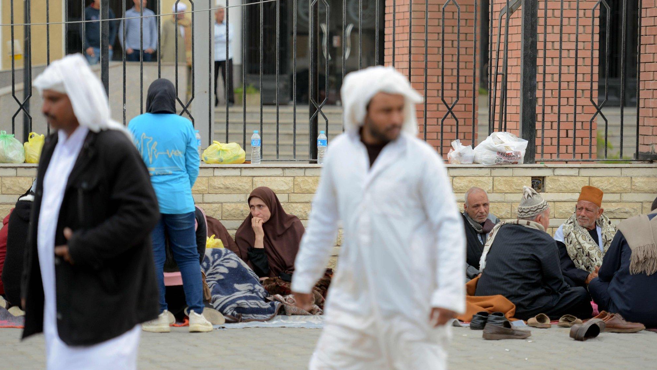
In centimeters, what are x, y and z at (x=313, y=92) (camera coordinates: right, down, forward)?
(-14, -86, 1552)

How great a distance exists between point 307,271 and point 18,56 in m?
21.4

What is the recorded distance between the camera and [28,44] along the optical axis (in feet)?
47.3

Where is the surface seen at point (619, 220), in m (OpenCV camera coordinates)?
(2.67, 0.33, 15.36)

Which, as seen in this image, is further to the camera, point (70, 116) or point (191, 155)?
point (191, 155)

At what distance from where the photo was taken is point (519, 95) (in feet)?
53.8

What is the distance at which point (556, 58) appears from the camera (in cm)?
1722

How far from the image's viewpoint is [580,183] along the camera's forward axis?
600 inches

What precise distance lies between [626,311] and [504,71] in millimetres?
4649

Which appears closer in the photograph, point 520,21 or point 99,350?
point 99,350

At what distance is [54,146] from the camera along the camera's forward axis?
604 cm

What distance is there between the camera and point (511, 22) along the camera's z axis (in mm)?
17639

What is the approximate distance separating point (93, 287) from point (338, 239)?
921 centimetres

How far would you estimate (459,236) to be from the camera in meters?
5.57

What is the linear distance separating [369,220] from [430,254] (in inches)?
9.8

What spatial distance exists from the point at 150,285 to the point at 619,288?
652 cm

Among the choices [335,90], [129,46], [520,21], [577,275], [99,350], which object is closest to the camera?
[99,350]

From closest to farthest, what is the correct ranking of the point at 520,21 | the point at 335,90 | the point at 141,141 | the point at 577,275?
the point at 141,141, the point at 577,275, the point at 520,21, the point at 335,90

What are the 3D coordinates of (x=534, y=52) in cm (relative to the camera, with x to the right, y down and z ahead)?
(187, -121, 1525)

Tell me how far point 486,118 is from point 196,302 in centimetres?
1927

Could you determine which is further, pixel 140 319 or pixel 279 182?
pixel 279 182

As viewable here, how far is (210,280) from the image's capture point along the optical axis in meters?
12.7

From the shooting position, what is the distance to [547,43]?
57.0ft
